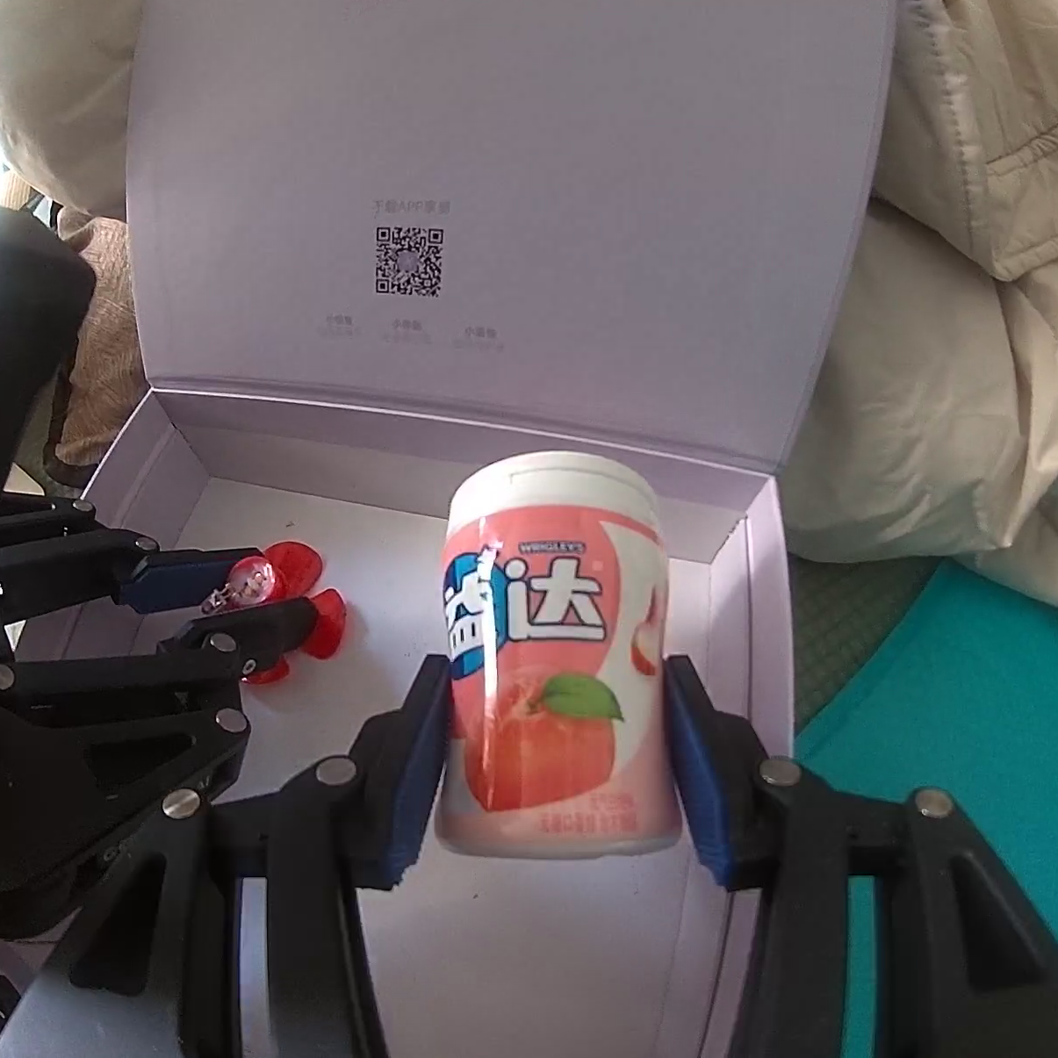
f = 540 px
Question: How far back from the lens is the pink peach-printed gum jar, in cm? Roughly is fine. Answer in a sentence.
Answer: The pink peach-printed gum jar sits 9cm from the camera.

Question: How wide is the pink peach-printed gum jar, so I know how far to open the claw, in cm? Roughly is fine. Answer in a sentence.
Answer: The width across the pink peach-printed gum jar works out to 4cm.

